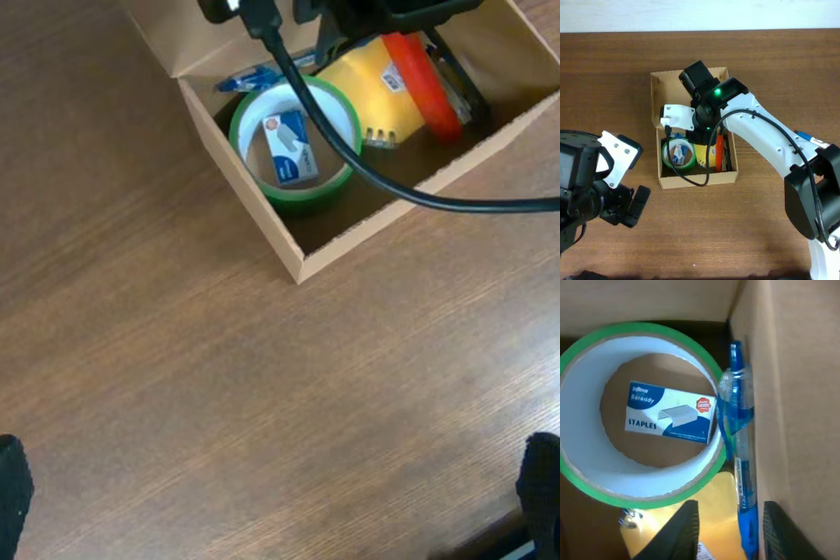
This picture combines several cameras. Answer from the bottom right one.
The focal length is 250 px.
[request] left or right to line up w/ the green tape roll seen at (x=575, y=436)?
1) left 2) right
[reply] 1
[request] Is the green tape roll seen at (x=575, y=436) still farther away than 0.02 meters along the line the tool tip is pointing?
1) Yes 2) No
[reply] 1
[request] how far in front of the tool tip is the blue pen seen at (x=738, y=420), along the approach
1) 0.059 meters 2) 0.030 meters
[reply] 2
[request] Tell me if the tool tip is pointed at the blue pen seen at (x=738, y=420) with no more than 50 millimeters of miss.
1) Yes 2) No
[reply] 1
